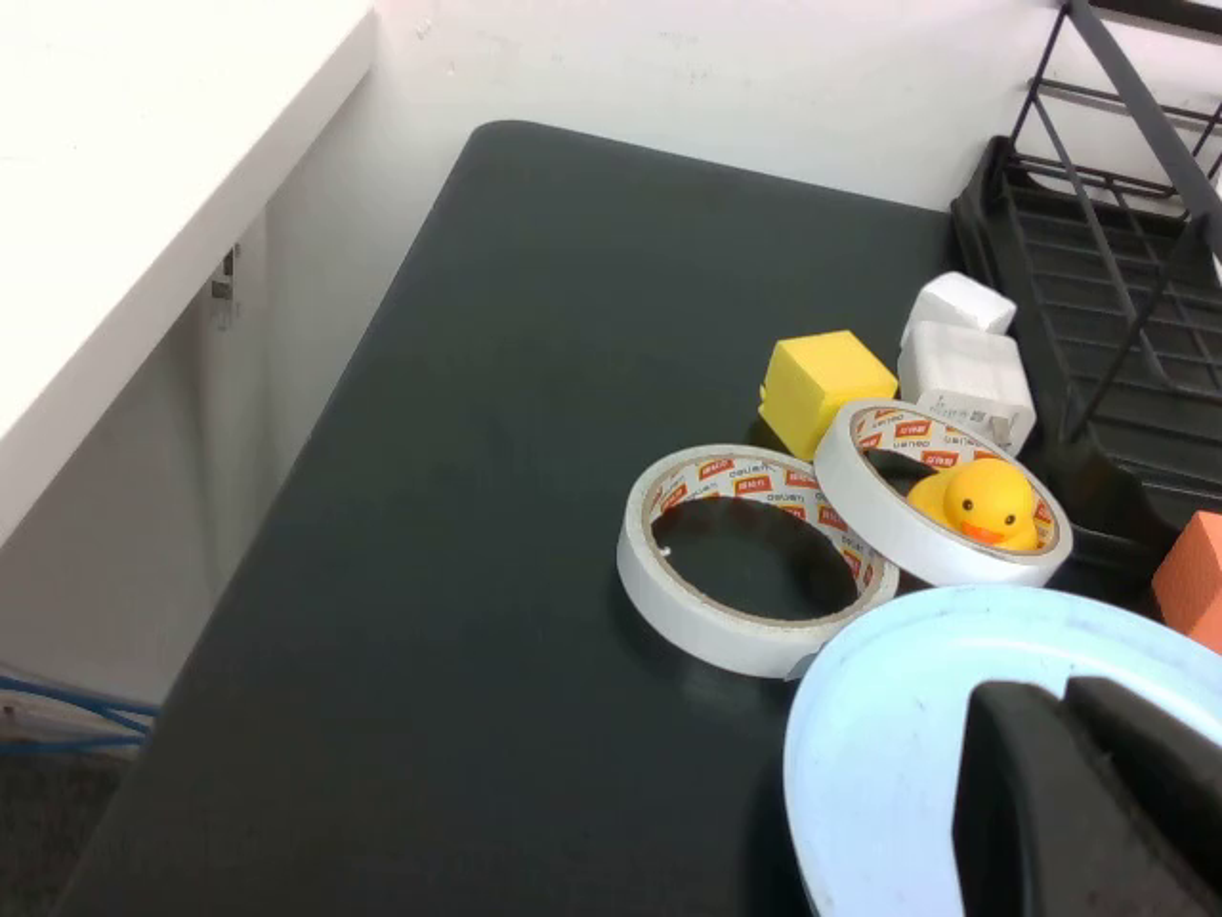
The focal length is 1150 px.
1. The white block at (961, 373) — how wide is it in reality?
Roughly 2 in.
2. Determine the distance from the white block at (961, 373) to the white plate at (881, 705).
The distance is about 7 in.
